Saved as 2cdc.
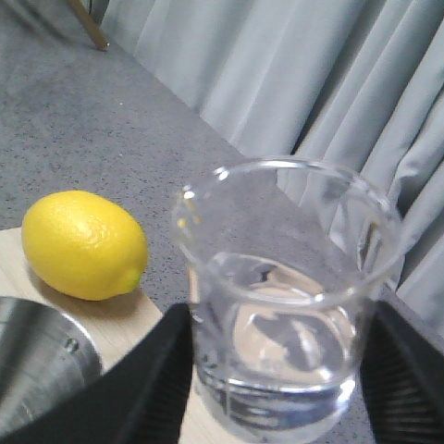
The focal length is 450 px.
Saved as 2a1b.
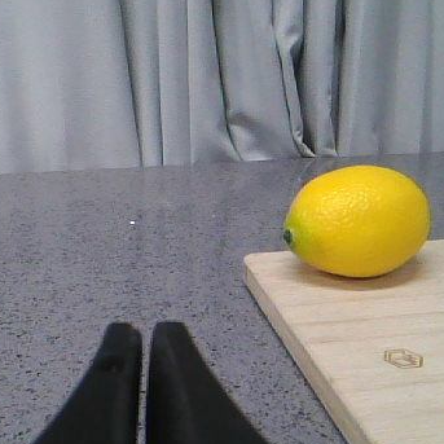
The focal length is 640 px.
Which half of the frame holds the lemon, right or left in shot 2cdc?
left
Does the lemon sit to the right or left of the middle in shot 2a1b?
right
